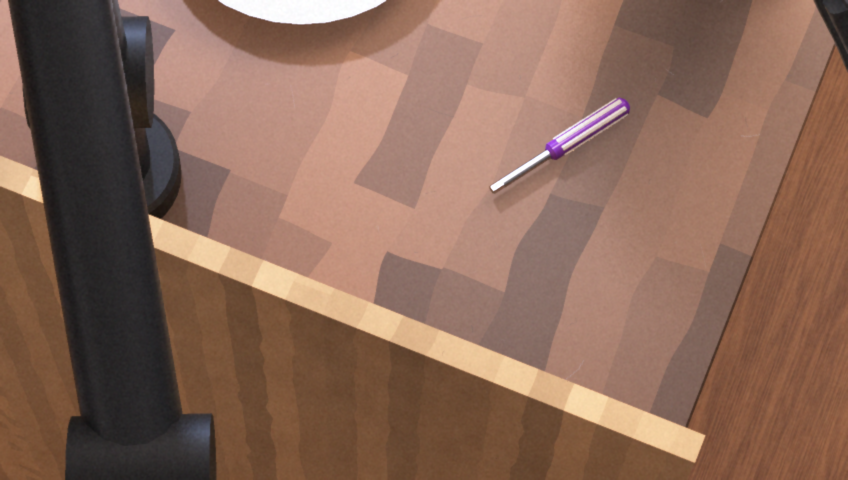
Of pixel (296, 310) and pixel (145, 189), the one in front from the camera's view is pixel (296, 310).
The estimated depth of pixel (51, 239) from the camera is 149 centimetres.
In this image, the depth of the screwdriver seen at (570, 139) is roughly 194 centimetres.
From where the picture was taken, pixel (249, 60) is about 198 centimetres away.
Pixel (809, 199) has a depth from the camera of 282 centimetres.
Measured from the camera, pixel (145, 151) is 187 centimetres away.
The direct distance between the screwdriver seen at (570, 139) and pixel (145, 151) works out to 33 centimetres.
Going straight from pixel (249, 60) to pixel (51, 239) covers 52 centimetres.
